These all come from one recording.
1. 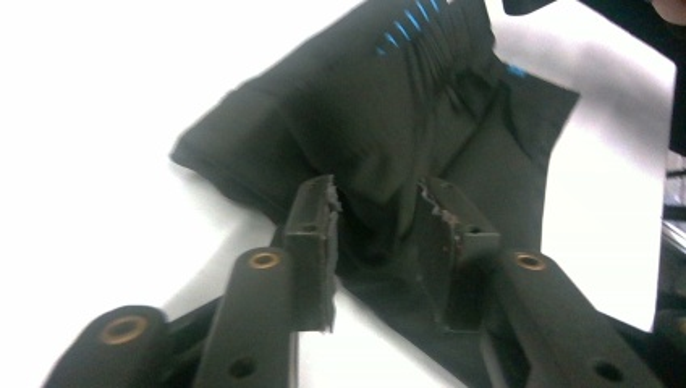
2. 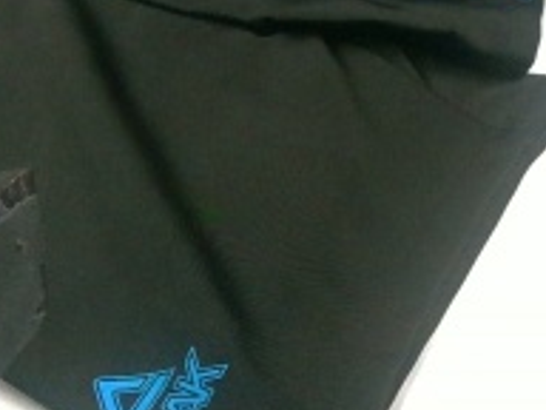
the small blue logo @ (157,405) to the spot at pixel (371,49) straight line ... 166 millimetres
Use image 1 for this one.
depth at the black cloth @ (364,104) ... 163 millimetres
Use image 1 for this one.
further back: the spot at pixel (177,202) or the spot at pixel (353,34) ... The spot at pixel (353,34)
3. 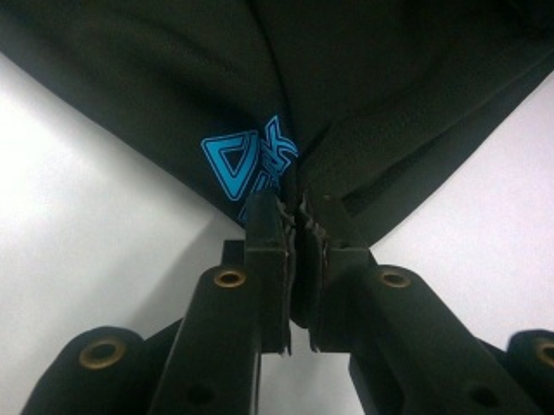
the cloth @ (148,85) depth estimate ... 113 millimetres
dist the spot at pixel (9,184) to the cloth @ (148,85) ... 54 millimetres
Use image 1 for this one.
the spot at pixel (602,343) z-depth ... 53 millimetres
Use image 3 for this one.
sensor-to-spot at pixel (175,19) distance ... 124 millimetres
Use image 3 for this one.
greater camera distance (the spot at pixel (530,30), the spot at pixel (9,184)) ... The spot at pixel (530,30)
